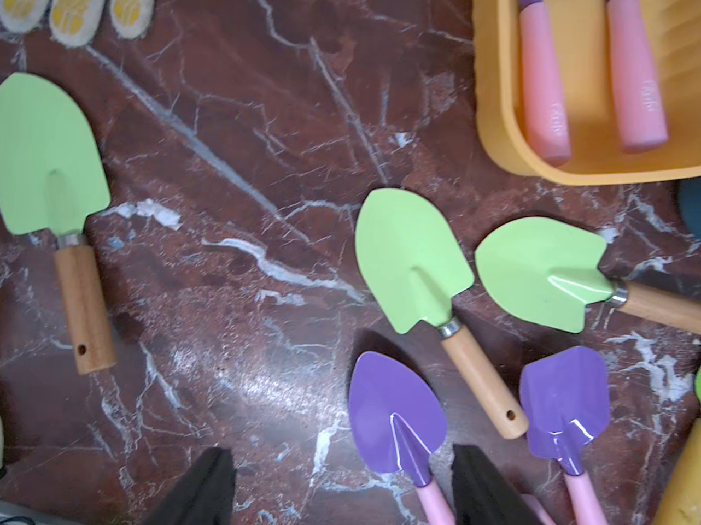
### If a robot used the purple shovel at (x=563, y=381)'s position as its estimate of where the pointed green shovel at (x=38, y=148) is, which way would that estimate be off in the image, left or right?
Right.

### What sign is the purple shovel at (x=563, y=381)'s horizontal offset from centre if rightward counts as positive, negative or positive?
Positive.

### Suppose the arm on whichever side of the frame is closer handles the pointed green shovel at (x=38, y=148). Is that the right-side arm?
No.

